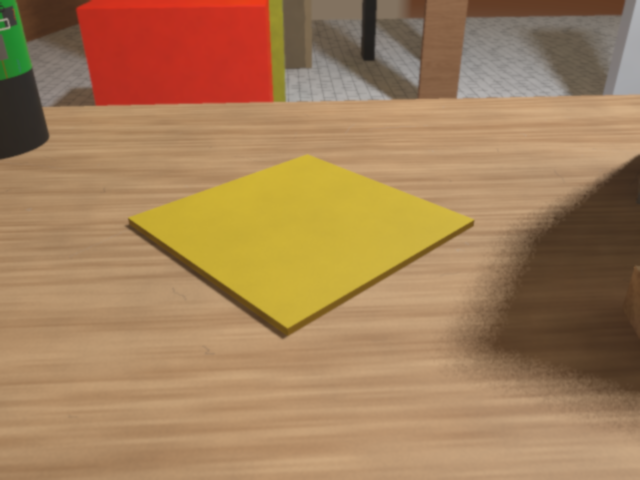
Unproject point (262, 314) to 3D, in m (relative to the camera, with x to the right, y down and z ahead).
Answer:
(-0.018, 0.024, 0.185)

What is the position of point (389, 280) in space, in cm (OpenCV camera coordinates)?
(2.5, 1.4, 20.4)

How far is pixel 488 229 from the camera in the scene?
23.6 cm

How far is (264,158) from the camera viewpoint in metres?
0.30

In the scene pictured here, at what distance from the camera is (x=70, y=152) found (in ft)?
1.03

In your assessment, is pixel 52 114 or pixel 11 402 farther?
pixel 52 114

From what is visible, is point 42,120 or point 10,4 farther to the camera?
point 42,120

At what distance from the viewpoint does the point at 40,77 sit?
9.817 feet

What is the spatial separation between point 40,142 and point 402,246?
0.22 metres

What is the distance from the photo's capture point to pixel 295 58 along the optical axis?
10.140ft

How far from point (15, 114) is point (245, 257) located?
0.576 ft

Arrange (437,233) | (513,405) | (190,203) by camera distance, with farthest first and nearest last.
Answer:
(190,203) > (437,233) > (513,405)

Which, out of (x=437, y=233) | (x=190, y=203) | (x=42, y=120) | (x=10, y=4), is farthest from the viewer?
(x=42, y=120)

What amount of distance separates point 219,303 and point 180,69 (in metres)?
1.88

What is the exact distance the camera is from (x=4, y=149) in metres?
0.30

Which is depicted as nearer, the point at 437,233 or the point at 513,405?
the point at 513,405

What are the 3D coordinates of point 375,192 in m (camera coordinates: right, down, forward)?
(0.025, -0.021, 0.260)

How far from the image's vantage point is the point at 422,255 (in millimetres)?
217

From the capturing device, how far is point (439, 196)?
26.3 cm

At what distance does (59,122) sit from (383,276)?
0.26m

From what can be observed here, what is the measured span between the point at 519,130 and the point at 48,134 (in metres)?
0.28

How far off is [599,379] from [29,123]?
0.974 feet

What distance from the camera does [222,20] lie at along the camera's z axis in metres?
1.85
